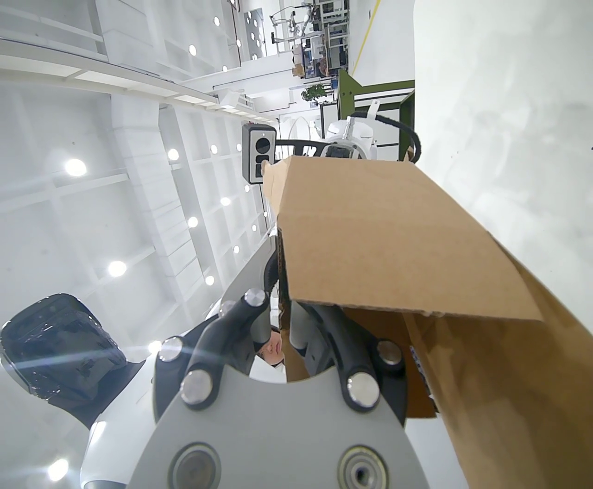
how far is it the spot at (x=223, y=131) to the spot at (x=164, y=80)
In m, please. 2.039 m
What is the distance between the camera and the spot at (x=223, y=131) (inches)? 219.0 in
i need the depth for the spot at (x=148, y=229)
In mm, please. 3992 mm
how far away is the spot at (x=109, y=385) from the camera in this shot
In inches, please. 14.6 in
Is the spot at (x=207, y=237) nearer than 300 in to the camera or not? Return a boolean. True
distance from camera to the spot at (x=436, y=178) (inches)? 18.3 in
